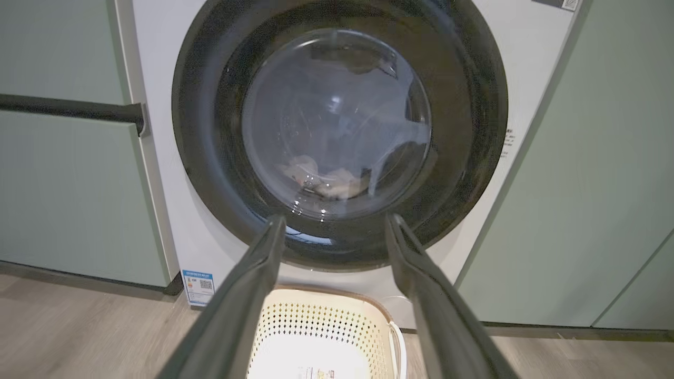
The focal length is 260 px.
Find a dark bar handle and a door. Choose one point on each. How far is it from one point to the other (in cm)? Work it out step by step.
Dark bar handle: pixel (69, 107), depth: about 38.9 cm
Door: pixel (210, 158), depth: about 38.2 cm
Offset across the image: about 25.6 cm
Depth offset = 38.9 - 38.2 = 0.7 cm
Straight-line distance = sqrt(offset across the image^2 + depth offset^2) = sqrt(25.6^2 + 0.7^2) = 25.6 cm
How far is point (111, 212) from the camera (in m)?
0.470
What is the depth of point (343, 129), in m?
0.396
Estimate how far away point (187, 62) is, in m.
0.315
